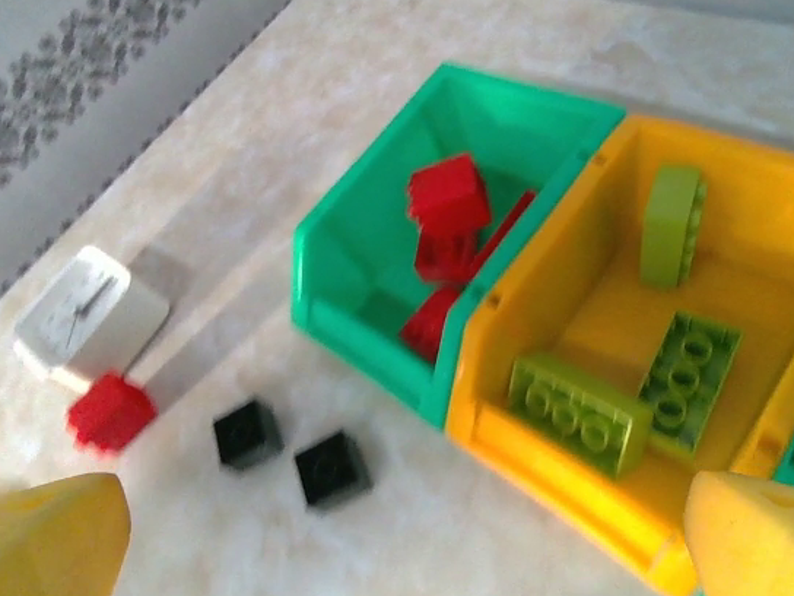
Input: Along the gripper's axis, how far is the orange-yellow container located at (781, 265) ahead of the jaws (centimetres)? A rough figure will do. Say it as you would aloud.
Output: Nineteen centimetres
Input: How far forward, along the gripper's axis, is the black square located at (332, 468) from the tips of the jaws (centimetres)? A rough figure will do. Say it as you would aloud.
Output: Sixteen centimetres
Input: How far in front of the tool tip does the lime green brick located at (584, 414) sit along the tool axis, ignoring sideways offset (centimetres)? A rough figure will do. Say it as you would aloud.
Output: Fourteen centimetres
